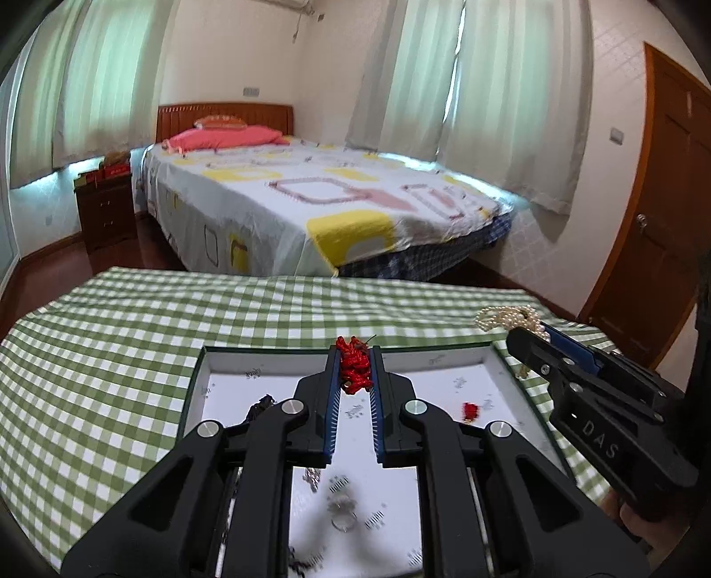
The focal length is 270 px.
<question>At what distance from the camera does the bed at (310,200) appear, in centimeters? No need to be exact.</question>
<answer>57 cm.</answer>
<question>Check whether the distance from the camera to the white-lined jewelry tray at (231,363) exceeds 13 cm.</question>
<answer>Yes.</answer>
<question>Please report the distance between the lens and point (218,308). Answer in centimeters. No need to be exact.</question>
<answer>33 cm.</answer>
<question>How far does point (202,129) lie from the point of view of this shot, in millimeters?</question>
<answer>1524 mm.</answer>
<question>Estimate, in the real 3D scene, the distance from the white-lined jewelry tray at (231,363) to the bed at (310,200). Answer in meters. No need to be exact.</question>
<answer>0.42 m.</answer>
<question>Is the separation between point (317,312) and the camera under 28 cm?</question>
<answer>No.</answer>
